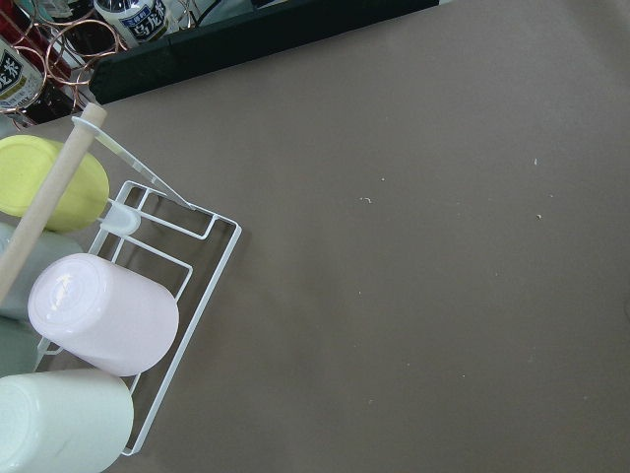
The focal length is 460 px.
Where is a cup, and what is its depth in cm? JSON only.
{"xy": [101, 310], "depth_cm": 28.4}
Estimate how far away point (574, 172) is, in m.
0.434
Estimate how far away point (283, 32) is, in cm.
48.3
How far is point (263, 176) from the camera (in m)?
0.469
